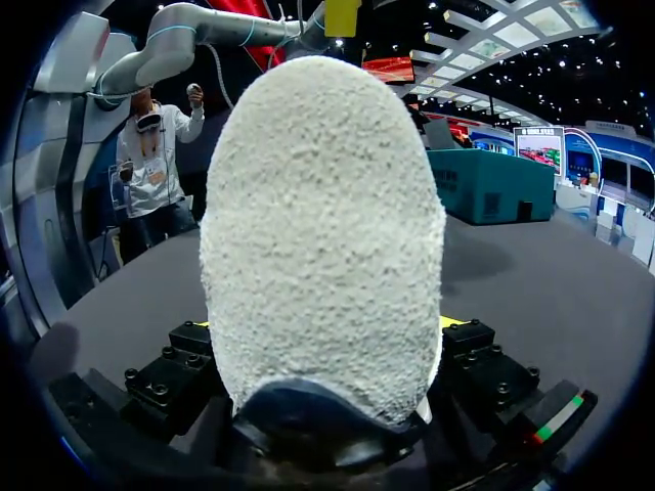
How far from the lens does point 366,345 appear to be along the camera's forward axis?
43 millimetres

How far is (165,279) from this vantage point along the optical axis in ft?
0.669

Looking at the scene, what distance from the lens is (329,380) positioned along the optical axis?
4.2cm

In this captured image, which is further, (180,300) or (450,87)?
(450,87)

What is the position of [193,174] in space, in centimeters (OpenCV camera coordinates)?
(-180.3, -79.5, 233.8)

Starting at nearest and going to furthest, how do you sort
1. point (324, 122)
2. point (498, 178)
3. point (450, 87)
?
point (324, 122), point (498, 178), point (450, 87)

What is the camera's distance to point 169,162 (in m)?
0.984

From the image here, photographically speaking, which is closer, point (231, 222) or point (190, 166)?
point (231, 222)

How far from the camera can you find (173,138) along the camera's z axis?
3.239 feet

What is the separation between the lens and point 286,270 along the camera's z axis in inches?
1.75

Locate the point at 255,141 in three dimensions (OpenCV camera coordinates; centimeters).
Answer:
(-1.8, -2.2, 4.6)

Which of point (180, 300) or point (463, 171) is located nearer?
point (180, 300)

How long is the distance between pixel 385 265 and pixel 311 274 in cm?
1.5

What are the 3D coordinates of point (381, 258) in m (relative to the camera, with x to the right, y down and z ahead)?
(0.010, 0.005, 0.044)

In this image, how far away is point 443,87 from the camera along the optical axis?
5024 millimetres

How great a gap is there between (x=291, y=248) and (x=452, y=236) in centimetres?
31.7

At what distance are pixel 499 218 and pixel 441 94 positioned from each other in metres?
7.191

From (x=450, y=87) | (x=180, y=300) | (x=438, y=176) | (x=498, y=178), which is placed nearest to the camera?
(x=180, y=300)

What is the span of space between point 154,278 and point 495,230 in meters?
0.533

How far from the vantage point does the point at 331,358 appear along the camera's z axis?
43 millimetres

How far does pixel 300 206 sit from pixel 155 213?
4.292 feet

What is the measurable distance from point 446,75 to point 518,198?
743.7 cm

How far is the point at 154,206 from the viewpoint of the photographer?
891mm
